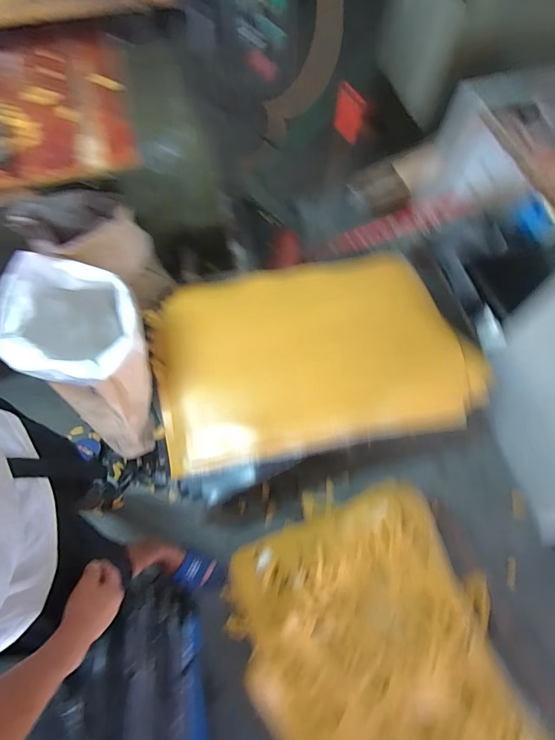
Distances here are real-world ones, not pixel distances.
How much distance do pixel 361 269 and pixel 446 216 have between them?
0.39 meters

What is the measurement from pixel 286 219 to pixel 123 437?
1.29 metres

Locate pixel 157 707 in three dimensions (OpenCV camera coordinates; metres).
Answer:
(-0.295, 0.833, 0.964)

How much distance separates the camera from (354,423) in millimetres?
1153

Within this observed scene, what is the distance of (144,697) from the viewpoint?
947 mm

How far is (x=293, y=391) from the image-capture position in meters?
1.20

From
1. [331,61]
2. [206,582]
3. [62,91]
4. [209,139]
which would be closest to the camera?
[62,91]

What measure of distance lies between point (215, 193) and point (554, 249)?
1388 millimetres

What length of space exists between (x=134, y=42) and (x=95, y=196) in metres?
0.48

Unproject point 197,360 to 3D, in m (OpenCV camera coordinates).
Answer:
(-0.258, -0.031, 1.263)

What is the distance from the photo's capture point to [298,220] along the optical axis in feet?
6.26

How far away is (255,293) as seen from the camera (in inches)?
53.15

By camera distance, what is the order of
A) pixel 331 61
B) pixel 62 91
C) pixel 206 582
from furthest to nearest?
pixel 206 582 → pixel 331 61 → pixel 62 91

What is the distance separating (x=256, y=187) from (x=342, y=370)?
1.06 meters

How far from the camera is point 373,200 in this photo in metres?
1.76

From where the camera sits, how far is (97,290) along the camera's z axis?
1.21 metres

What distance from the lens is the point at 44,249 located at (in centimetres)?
107.2

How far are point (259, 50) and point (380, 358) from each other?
3.121ft

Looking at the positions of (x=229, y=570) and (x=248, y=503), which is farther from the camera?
(x=248, y=503)

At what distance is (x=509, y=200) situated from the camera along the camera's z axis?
1.50m

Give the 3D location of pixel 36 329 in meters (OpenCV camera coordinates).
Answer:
(-0.803, -0.133, 1.300)

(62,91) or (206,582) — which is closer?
(62,91)

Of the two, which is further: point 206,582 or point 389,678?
point 206,582
